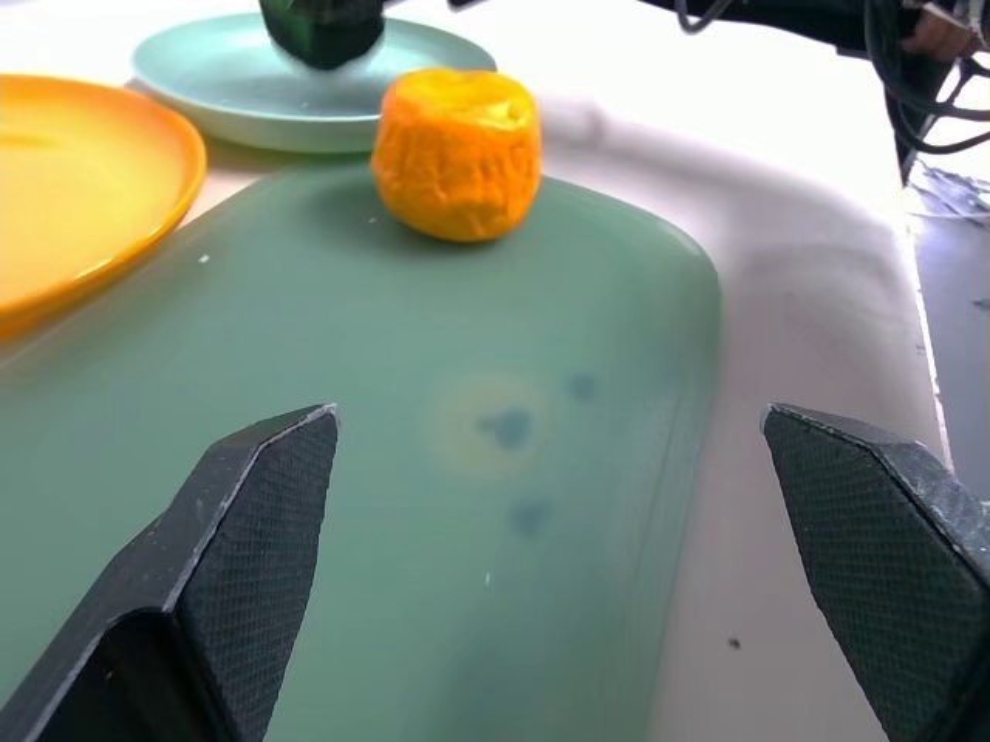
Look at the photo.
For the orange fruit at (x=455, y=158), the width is 7 cm.
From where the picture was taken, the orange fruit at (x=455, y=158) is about 23 cm away.
